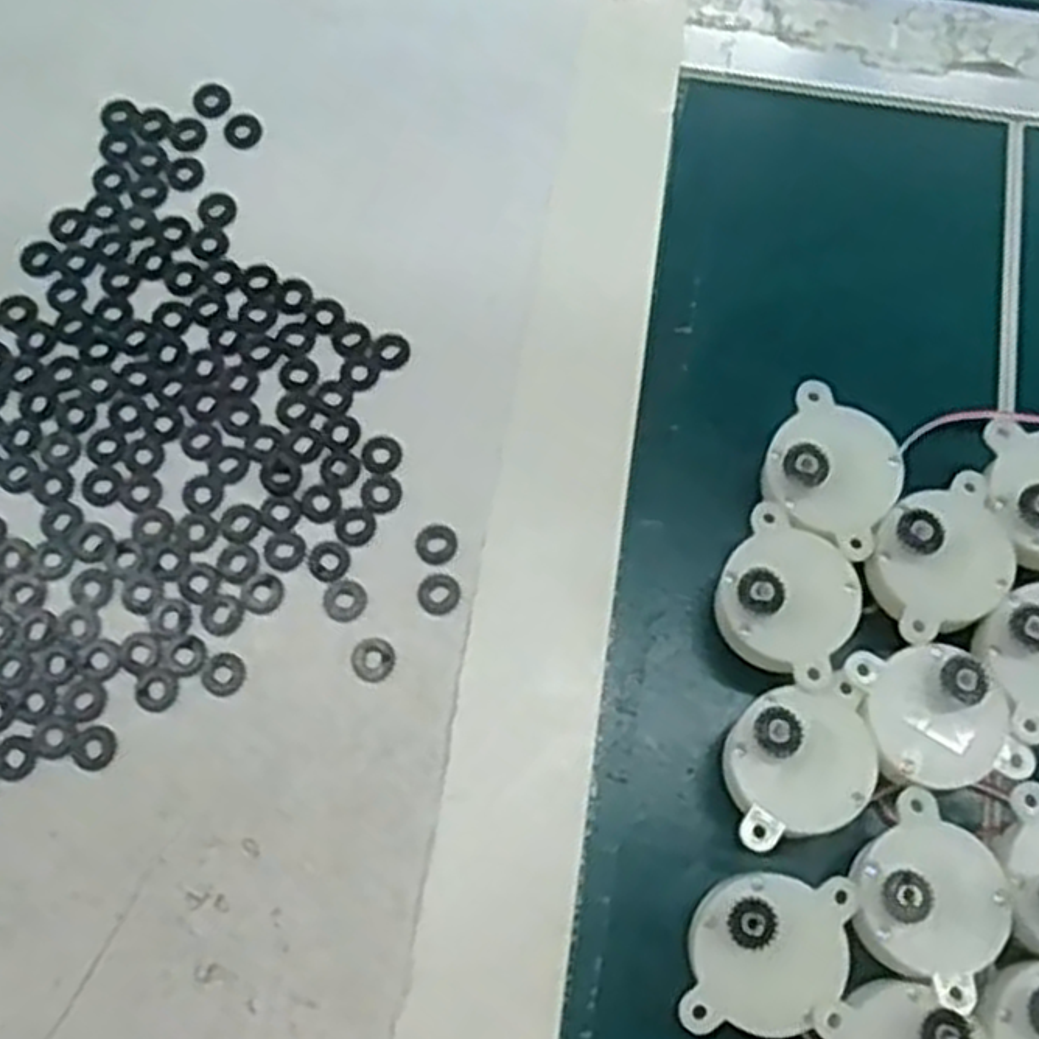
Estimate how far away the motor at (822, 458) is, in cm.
28.6
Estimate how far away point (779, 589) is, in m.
0.261
